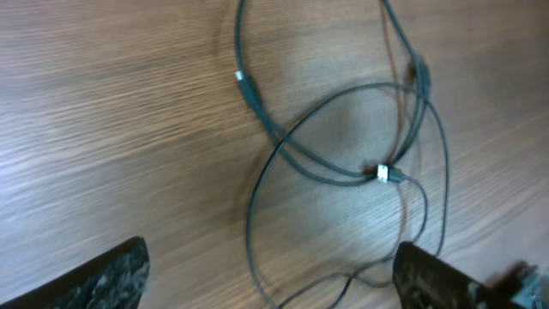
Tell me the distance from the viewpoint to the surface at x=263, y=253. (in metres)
About 0.244 m
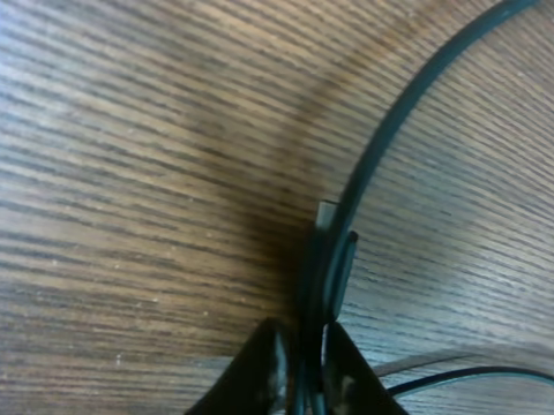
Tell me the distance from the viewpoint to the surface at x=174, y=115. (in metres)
About 0.080 m
